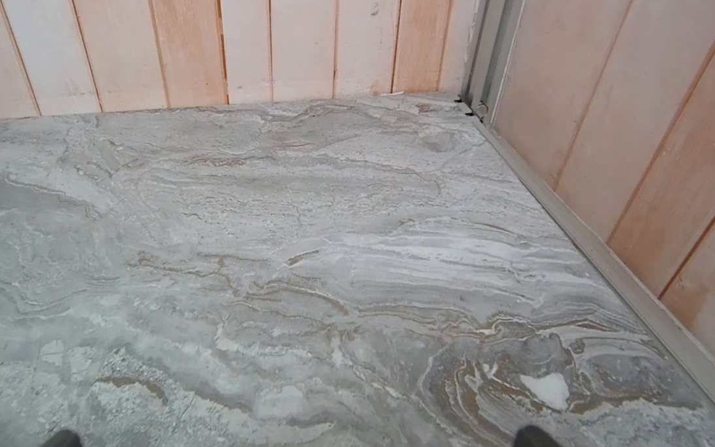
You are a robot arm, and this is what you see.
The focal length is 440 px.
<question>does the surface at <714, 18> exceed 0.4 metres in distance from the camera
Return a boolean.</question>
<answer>False</answer>
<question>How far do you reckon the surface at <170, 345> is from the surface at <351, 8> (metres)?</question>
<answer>That's roughly 0.356 metres.</answer>
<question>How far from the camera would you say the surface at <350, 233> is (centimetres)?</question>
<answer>The surface at <350, 233> sits about 30.3 centimetres away.</answer>
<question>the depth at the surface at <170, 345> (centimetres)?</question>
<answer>Roughly 22.5 centimetres.</answer>
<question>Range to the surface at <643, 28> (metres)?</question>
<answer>Close to 0.338 metres.</answer>
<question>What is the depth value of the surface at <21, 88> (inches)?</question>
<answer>The depth is 15.8 inches.</answer>
